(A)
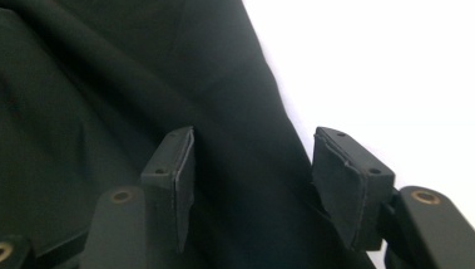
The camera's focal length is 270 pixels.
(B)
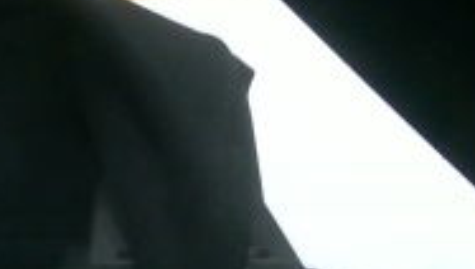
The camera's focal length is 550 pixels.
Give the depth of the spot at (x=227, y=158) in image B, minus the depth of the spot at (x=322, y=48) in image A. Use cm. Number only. -6.5
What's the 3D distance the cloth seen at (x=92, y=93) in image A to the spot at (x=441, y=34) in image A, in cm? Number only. 21.2
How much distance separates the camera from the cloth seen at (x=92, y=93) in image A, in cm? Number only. 16.4
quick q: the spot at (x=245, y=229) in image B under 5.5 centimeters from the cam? no
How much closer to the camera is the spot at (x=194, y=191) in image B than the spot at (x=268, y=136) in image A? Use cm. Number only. 5.1
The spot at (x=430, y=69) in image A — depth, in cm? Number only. 15.0
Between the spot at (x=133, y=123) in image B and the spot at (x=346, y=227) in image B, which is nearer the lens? spot at (x=133, y=123) in image B
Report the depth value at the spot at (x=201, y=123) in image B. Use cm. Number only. 9.7
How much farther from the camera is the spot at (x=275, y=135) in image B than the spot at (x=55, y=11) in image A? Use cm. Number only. 26.7
